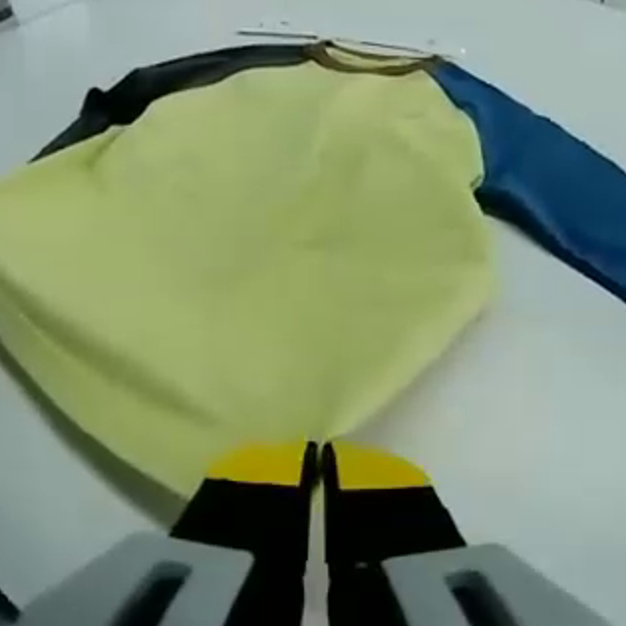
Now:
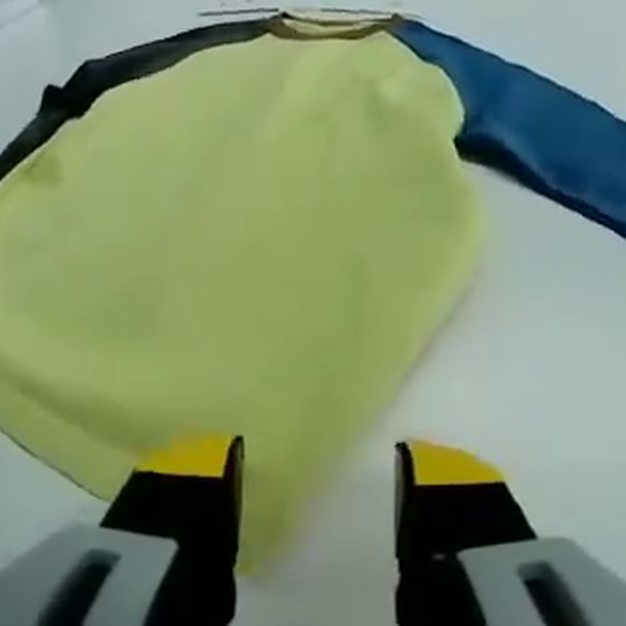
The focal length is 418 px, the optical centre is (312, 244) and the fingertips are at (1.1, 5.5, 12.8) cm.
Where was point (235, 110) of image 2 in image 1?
[275, 140]
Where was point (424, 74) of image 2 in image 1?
[453, 120]
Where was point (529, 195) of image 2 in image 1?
[539, 252]
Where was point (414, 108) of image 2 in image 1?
[441, 153]
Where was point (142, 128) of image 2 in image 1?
[185, 146]
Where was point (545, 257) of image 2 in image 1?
[546, 315]
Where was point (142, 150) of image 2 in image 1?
[185, 168]
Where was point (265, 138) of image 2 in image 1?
[302, 172]
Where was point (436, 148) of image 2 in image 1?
[459, 194]
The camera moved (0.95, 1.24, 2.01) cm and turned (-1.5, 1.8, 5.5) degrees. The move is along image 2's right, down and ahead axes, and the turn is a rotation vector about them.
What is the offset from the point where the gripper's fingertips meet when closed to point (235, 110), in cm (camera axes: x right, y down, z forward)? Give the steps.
Match in image 1: (275, 140)
Lens distortion: too large to triangulate
Depth by eye ≈ 28.3 cm
Right of the camera ≈ -5.5 cm
Down from the camera ≈ -9.5 cm
Offset = (right, down, depth) - fingertips = (-5.5, -9.5, 28.3) - (1.1, 5.5, 12.8) = (-6.6, -15.0, 15.5) cm
Between the fingers? no
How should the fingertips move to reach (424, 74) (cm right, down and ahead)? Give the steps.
Match in image 1: (453, 120)
Lens distortion: too large to triangulate
Depth by eye ≈ 28.2 cm
Right of the camera ≈ 8.2 cm
Down from the camera ≈ -12.5 cm
Offset = (right, down, depth) - fingertips = (8.2, -12.5, 28.2) - (1.1, 5.5, 12.8) = (7.1, -18.0, 15.4) cm
Between the fingers? no
